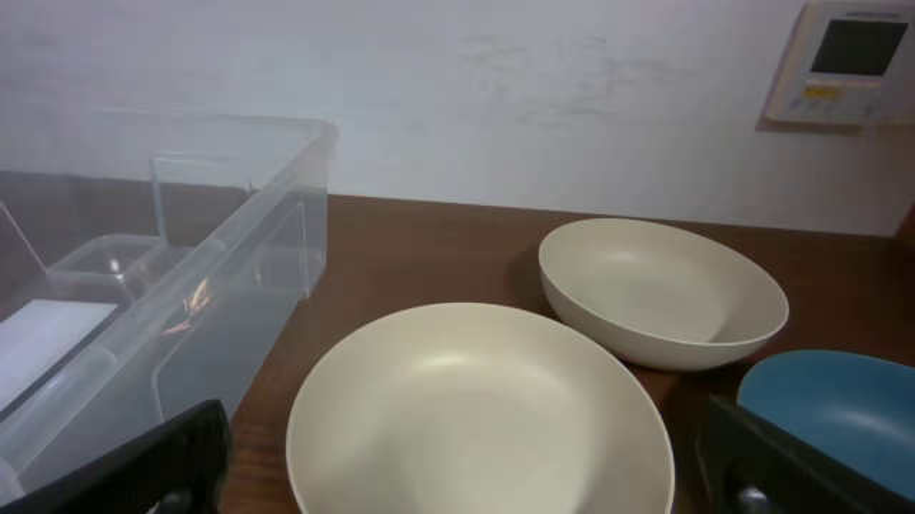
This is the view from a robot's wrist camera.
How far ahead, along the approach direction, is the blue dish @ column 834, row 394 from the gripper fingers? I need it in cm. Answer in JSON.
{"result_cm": 17.5}
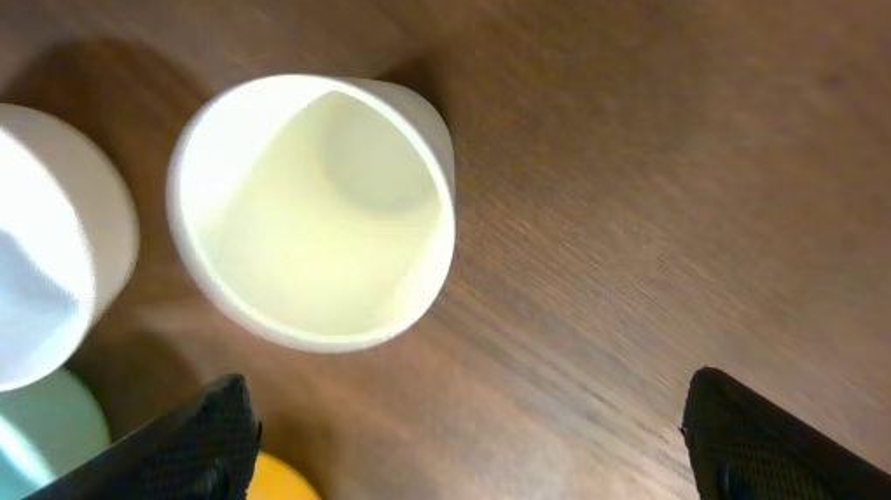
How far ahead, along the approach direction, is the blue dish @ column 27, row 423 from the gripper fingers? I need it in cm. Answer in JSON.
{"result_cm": 10.3}
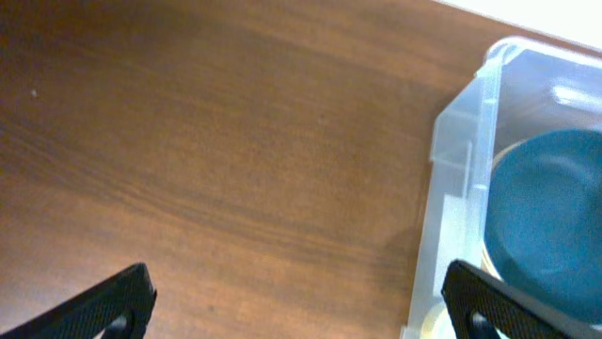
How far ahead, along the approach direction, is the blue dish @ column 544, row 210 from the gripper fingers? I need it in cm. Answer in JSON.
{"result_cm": 23.9}
